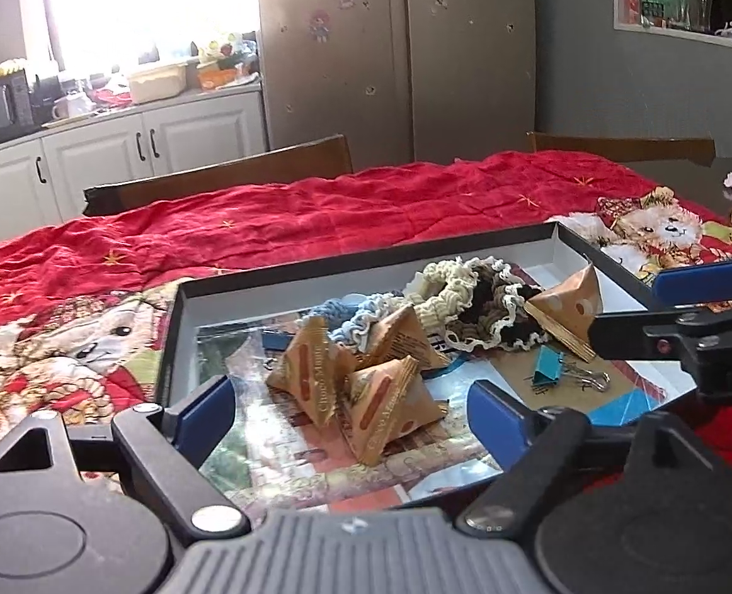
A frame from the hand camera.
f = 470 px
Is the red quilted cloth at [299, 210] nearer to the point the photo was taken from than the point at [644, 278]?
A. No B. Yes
A.
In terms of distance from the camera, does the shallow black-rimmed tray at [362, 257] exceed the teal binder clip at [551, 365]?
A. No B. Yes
B.
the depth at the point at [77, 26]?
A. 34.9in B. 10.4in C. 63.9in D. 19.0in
C.
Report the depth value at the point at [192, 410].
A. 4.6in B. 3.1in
A.
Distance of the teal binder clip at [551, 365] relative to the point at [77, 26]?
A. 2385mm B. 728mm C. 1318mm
A.
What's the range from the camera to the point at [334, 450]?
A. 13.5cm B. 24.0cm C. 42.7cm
B.
